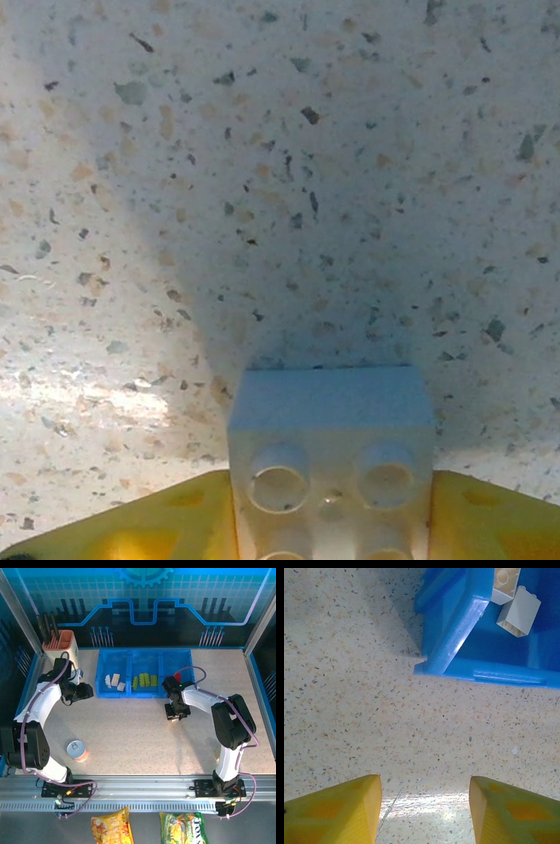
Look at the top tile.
The Euclidean distance from the gripper fingertips to the white lego brick seen at x=333, y=426 is 2 cm.
